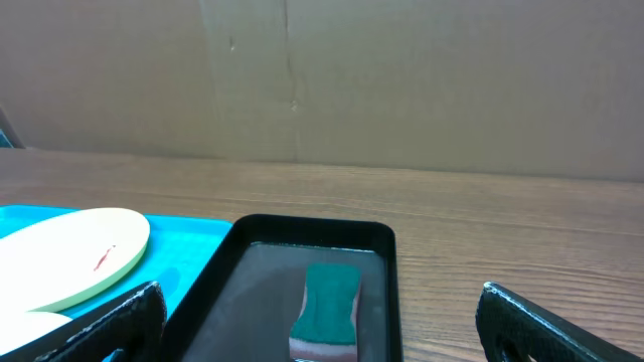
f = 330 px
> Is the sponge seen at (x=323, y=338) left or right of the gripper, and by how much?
Right 0.3 cm
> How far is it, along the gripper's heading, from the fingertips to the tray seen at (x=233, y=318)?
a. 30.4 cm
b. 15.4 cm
b
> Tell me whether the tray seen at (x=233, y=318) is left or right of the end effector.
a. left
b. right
a
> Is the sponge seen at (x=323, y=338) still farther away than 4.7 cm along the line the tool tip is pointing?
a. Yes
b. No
a
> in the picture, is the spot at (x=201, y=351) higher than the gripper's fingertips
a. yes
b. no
b
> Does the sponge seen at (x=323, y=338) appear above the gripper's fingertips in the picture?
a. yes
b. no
b
